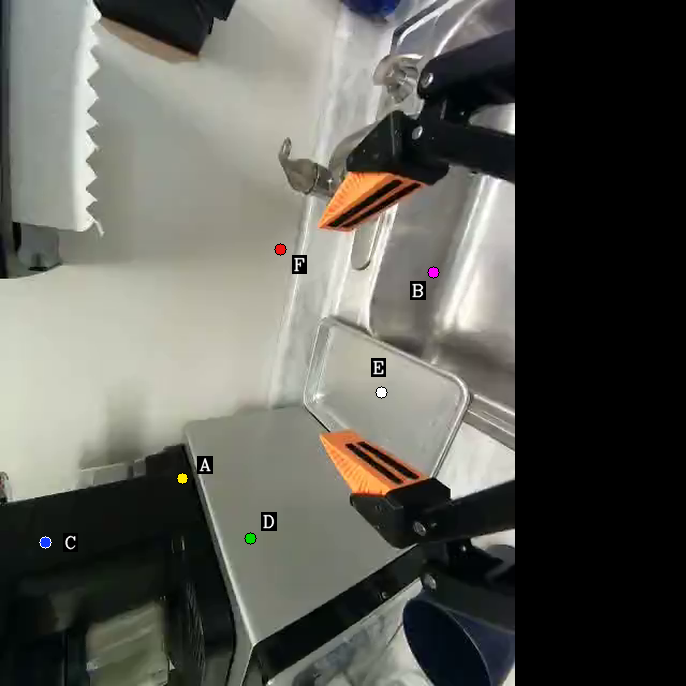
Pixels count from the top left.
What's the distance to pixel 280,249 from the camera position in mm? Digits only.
529

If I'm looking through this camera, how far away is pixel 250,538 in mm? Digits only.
299

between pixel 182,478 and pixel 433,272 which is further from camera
pixel 433,272

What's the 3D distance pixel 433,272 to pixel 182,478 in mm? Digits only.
591

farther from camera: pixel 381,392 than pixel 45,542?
yes

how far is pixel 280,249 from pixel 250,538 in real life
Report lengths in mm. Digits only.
482

